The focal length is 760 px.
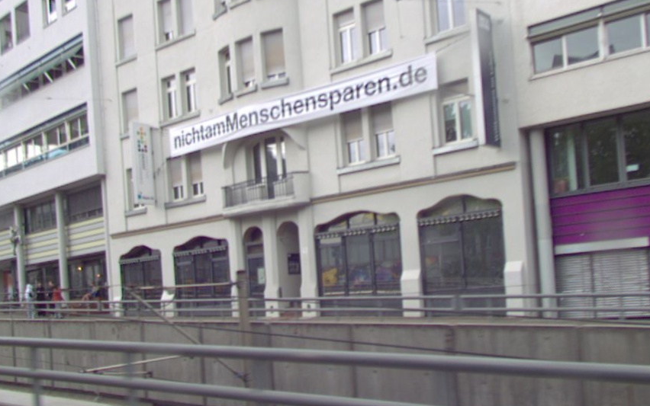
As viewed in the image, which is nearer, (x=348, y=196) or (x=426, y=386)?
(x=426, y=386)

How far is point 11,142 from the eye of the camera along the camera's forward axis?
139 ft

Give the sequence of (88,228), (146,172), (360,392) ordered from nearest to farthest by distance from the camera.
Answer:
(360,392)
(146,172)
(88,228)

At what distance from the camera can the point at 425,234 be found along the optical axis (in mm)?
25533

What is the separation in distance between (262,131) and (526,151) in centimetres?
999

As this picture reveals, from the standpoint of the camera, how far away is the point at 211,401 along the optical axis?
1531 centimetres

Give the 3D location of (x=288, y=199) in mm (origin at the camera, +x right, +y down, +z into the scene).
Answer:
(-1352, -89, 28170)

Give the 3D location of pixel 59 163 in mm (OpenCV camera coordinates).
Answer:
(-13449, -1939, 38255)

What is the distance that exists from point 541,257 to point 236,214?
39.2ft

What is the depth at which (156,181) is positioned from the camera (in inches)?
1328

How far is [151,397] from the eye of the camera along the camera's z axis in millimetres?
16473

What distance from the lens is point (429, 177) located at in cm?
2531

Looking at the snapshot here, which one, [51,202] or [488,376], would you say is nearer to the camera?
[488,376]

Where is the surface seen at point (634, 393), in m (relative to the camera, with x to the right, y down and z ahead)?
(4.10, 2.47, 10.14)

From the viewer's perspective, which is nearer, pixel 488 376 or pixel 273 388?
pixel 488 376

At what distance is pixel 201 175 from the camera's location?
106 feet

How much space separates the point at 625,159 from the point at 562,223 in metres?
2.49

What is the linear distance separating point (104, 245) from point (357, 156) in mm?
15988

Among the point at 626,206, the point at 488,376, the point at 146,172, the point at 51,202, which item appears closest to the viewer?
the point at 488,376

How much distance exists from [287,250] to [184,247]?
544 cm

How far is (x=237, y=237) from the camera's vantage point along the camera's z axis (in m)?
30.4

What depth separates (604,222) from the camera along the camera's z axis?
74.3ft

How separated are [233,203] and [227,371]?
16114 millimetres
